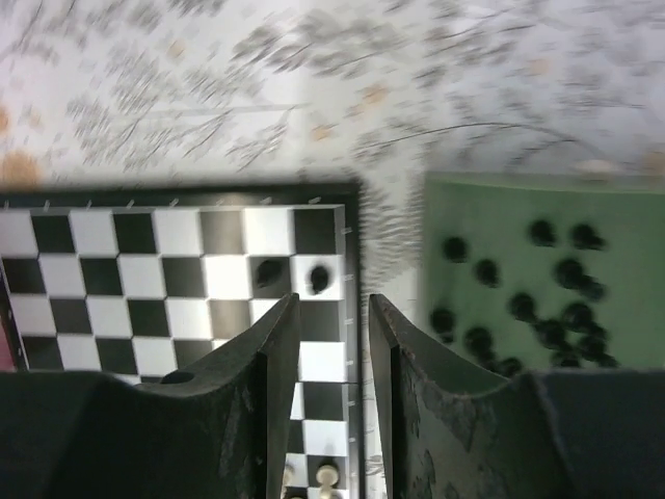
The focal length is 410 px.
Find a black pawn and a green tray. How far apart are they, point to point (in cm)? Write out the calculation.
Black pawn: pixel (541, 231), depth ≈ 26.2 cm
Green tray: pixel (490, 210), depth ≈ 26.3 cm
Gap in the image plane ≈ 3.6 cm
Depth gap = 26.3 - 26.2 = 0.1 cm
Total distance = √(gap in the image plane² + depth gap²) = √(3.6² + 0.1²) = 3.6 cm
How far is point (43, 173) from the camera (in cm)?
29.3
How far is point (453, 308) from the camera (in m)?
0.28
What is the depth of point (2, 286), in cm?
30.3
